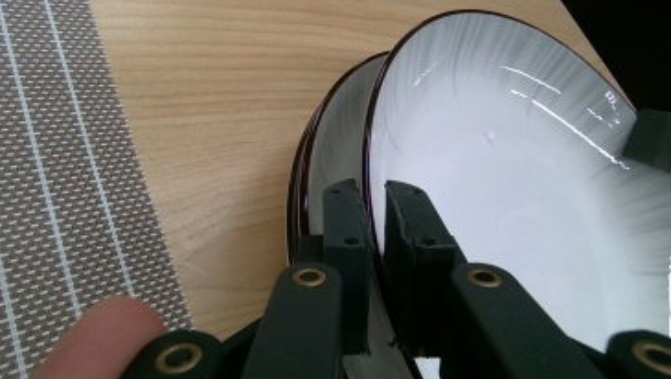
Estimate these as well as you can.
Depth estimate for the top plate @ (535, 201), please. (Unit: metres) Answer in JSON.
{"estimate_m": 0.187}

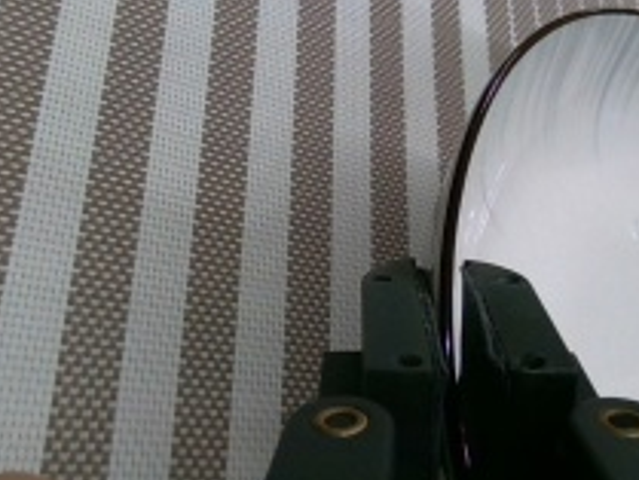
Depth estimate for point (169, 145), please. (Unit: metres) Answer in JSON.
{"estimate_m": 0.154}

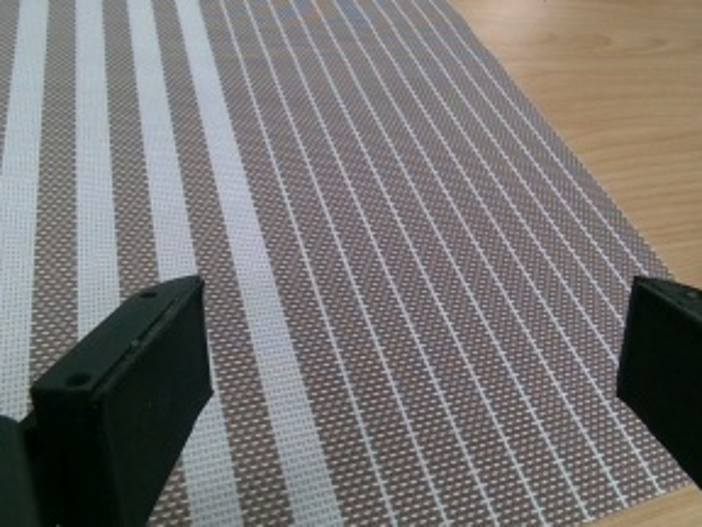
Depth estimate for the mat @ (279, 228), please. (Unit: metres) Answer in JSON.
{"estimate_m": 0.181}

